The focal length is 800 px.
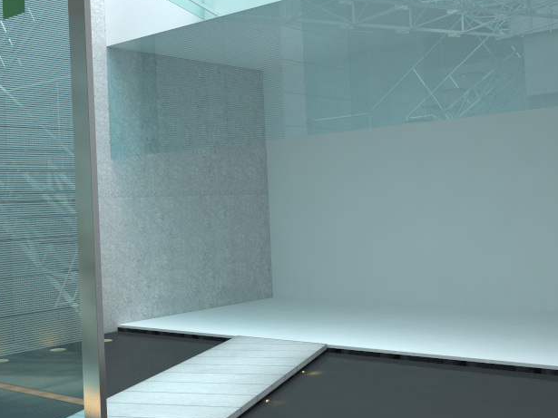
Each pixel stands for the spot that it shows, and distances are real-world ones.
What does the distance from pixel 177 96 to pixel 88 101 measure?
4.19m

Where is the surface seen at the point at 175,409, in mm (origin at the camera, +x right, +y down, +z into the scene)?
(-544, 1053, 4235)

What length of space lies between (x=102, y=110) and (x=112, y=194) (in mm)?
802

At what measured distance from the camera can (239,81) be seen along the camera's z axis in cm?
653

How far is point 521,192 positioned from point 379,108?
2380 mm

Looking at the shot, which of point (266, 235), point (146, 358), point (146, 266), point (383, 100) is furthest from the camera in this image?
point (266, 235)

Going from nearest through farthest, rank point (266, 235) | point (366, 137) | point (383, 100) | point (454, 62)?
point (454, 62) < point (383, 100) < point (366, 137) < point (266, 235)

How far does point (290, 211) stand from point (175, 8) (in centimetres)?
301

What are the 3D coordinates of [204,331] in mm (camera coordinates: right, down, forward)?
(-642, 1055, 6942)

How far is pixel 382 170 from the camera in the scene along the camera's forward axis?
8375 millimetres

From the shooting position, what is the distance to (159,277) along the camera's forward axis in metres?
8.02

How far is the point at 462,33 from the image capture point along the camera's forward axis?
527cm

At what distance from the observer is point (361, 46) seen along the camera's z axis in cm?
578

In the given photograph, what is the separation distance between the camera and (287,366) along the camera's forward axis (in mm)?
5249

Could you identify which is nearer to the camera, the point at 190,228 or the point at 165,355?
the point at 165,355

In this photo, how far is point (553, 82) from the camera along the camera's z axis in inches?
193

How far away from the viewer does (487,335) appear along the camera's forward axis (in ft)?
20.2

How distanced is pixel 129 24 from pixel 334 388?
4130 millimetres

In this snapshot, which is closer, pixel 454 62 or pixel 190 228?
pixel 454 62

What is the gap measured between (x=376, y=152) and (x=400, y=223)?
79 centimetres

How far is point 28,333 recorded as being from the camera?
124 inches

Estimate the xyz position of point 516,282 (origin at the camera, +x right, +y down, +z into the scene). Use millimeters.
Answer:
(2192, 676, 7501)

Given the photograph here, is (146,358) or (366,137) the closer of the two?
(146,358)
